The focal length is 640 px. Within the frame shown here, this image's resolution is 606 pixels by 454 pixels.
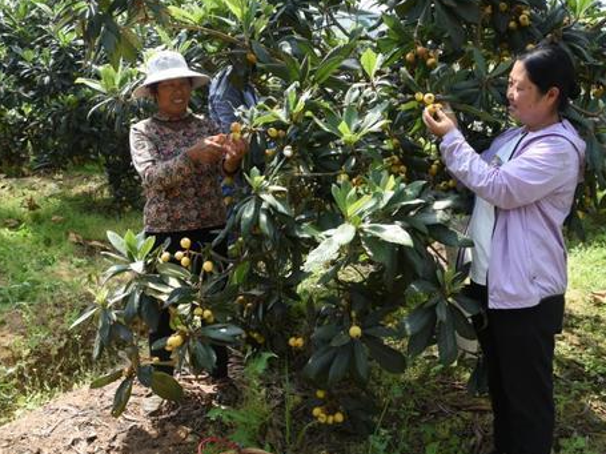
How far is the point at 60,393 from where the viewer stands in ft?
11.4

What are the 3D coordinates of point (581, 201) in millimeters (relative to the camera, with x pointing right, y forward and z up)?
(1125, 2589, 102)

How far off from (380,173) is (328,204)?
46 centimetres

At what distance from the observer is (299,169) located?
7.57 ft

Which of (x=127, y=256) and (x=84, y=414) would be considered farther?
(x=84, y=414)

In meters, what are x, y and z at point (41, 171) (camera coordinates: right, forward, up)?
(-3.19, 7.88, 0.68)

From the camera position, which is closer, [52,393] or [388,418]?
[388,418]

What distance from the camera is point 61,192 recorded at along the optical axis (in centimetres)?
725

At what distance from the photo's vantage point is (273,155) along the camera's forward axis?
2.29 m

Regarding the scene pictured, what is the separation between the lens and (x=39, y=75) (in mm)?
6618

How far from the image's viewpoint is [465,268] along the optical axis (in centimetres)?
217

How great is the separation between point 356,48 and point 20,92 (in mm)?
5229

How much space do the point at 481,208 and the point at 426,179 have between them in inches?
15.0

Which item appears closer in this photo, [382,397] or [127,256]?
[127,256]

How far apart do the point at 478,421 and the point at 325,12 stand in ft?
6.49

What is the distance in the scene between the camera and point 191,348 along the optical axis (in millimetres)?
2332

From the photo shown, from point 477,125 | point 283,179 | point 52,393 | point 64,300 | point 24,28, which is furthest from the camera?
point 24,28

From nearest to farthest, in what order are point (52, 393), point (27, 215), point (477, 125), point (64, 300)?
point (477, 125) < point (52, 393) < point (64, 300) < point (27, 215)

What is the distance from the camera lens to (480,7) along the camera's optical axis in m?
2.38

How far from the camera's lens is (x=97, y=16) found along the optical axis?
2391mm

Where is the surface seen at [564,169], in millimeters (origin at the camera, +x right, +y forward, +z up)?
(771, 1893, 169)

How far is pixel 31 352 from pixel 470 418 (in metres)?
2.46

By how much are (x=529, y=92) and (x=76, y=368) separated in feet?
9.92
